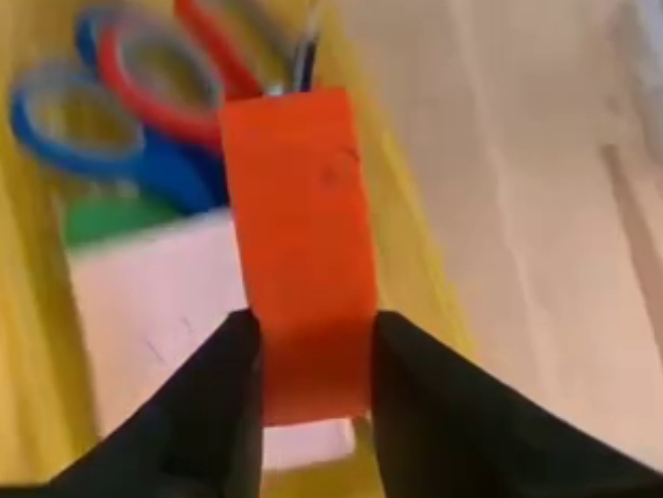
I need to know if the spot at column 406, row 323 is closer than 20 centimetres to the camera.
Yes.
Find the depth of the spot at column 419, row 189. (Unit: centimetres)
27.0 centimetres.
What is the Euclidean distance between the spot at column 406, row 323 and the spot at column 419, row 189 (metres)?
0.174 metres.
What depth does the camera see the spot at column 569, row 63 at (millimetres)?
298 millimetres.
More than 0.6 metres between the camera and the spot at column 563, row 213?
No.
